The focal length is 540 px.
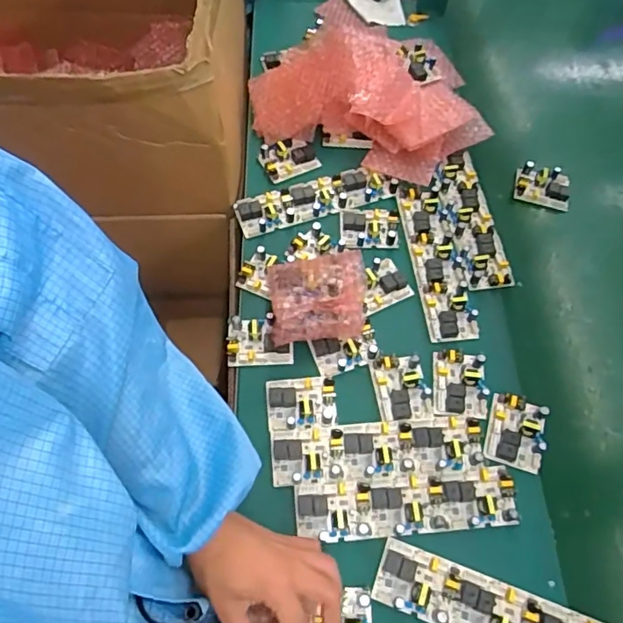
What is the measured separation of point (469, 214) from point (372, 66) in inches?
10.26

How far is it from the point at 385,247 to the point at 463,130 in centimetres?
22.4

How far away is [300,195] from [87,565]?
59.9 centimetres

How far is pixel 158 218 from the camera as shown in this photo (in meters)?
0.79

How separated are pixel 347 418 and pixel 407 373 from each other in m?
0.09

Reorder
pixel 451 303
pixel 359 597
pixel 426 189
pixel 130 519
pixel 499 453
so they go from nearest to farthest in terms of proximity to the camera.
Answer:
pixel 130 519 → pixel 359 597 → pixel 499 453 → pixel 451 303 → pixel 426 189

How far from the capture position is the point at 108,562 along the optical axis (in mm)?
292

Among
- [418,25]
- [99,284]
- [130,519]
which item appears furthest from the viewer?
[418,25]

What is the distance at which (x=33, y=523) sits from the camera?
0.27 meters

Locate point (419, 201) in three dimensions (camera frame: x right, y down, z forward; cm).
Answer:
(15.9, -16.1, 79.3)

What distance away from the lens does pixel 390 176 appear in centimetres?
79.7

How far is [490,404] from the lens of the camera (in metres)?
0.65

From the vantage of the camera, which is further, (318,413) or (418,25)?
(418,25)

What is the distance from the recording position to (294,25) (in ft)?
3.31

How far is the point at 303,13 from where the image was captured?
1027mm

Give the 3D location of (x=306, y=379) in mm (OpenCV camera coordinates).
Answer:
(-6, 83, 660)

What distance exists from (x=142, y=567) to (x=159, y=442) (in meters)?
0.09

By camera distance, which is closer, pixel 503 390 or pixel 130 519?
pixel 130 519

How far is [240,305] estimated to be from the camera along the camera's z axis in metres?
0.71

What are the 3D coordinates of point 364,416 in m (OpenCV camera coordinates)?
(0.063, 0.125, 0.644)

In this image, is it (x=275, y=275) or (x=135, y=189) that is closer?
(x=275, y=275)

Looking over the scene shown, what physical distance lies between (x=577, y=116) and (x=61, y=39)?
134.4 centimetres

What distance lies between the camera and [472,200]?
784mm
